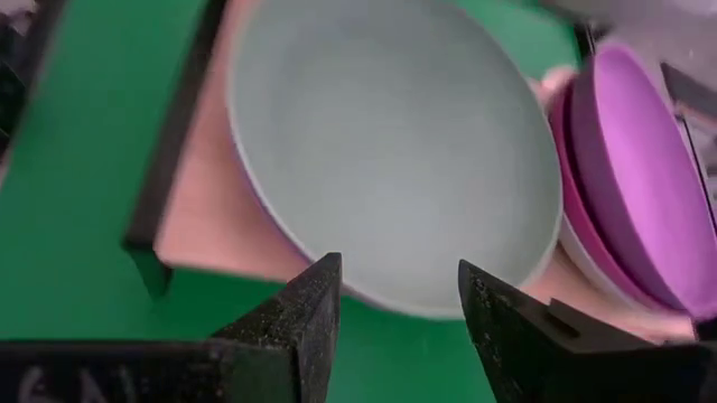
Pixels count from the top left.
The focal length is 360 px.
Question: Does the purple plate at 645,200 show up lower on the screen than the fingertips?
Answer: No.

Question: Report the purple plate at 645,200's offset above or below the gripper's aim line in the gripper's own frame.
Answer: It's 1.7 inches down in the gripper's frame.

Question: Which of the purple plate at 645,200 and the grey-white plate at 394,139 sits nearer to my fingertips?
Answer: Pretty sure it's the grey-white plate.

